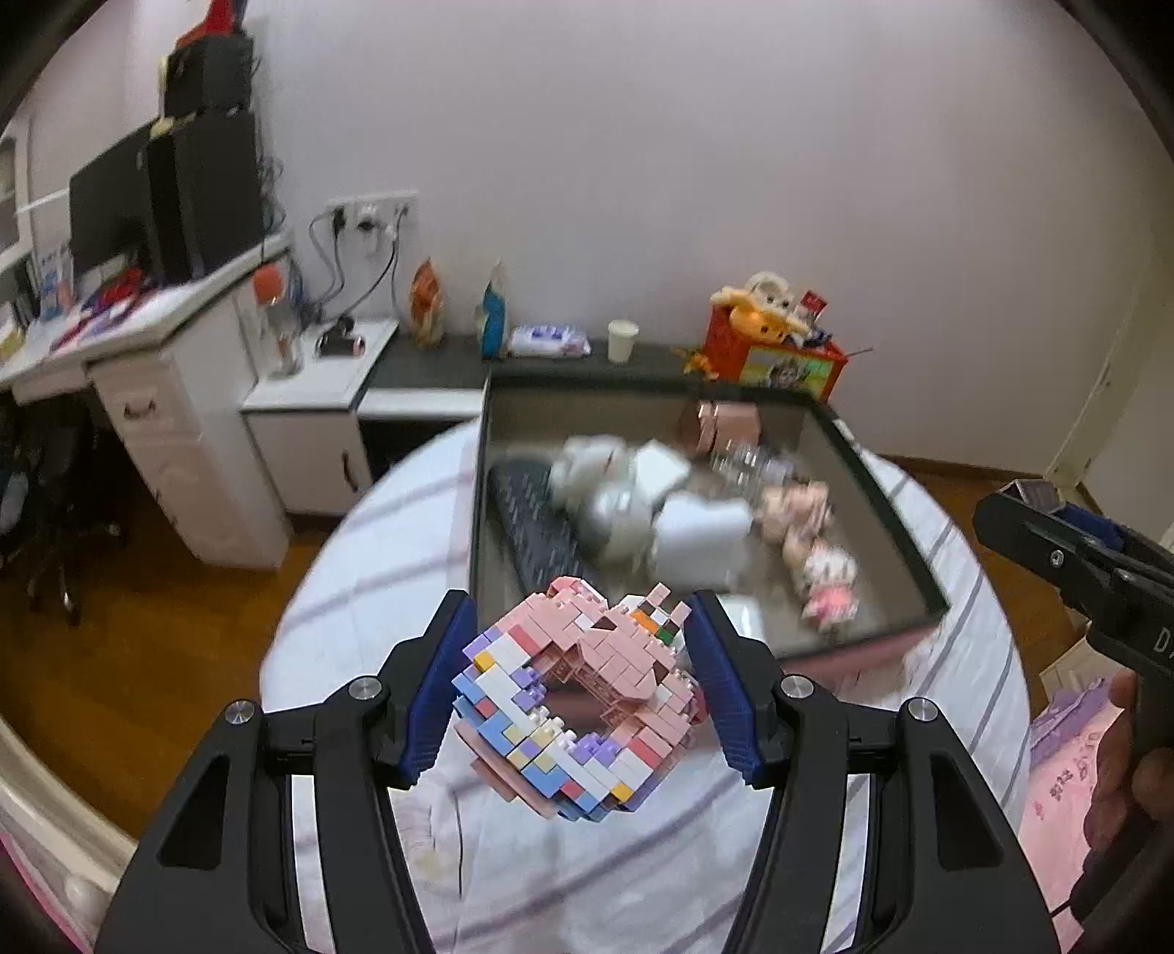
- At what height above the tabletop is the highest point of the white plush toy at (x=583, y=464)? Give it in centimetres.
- 6.2 cm.
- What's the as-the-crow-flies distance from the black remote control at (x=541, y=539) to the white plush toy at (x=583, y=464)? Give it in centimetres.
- 5.1 cm.
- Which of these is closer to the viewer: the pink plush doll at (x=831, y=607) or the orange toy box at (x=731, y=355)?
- The pink plush doll.
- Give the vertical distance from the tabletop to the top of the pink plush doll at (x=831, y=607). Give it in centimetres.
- 2.3 cm.
